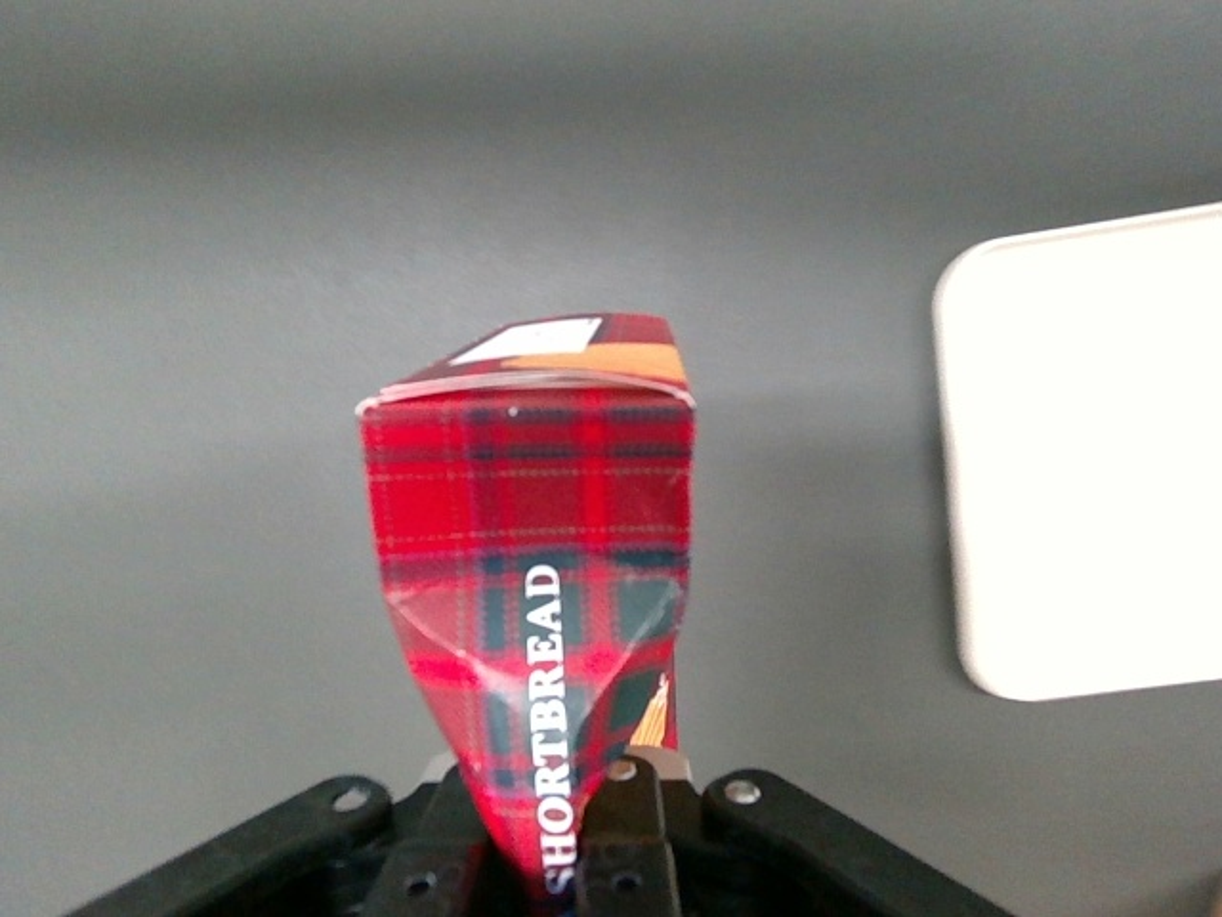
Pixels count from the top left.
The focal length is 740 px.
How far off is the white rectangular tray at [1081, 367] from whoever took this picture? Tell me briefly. Roughly 40.9 cm.
